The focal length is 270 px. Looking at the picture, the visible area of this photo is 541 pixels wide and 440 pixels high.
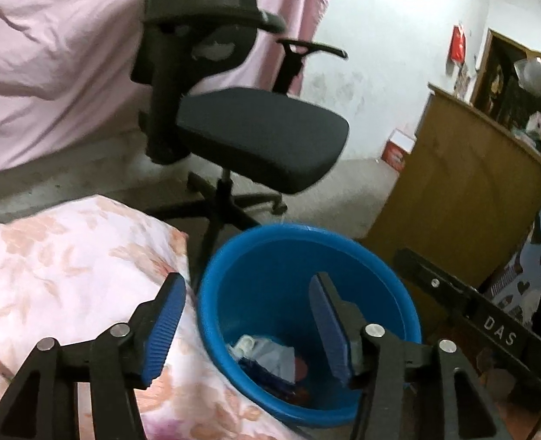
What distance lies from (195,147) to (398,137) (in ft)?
6.57

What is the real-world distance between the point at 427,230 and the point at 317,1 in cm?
90.9

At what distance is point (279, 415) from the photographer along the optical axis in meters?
0.17

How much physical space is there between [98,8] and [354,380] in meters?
0.97

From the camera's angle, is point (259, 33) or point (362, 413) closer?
point (362, 413)

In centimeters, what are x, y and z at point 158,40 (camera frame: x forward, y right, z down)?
(32.7, -17.3, -29.0)

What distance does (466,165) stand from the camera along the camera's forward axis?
1.726 feet

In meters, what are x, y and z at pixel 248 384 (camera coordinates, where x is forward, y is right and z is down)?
(0.190, -0.015, 0.137)

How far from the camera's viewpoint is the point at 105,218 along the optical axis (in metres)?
0.23

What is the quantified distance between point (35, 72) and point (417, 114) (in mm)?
2652

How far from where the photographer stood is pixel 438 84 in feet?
6.42

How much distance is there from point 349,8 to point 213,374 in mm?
1538

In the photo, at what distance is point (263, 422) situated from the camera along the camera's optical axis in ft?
0.49

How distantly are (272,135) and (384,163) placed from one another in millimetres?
1871

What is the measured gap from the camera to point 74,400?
4.7cm

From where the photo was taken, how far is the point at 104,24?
0.53m

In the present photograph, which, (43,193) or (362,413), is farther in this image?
(43,193)

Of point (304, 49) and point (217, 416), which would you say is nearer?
point (217, 416)

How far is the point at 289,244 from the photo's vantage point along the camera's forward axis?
1.216 feet

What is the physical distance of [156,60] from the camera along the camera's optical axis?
0.35 m

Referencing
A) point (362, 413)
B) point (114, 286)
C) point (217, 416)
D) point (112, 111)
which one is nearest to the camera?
point (362, 413)

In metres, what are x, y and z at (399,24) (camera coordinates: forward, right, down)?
(1.242, 0.895, -1.262)

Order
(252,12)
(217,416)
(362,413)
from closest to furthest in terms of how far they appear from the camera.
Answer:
(362,413) → (217,416) → (252,12)
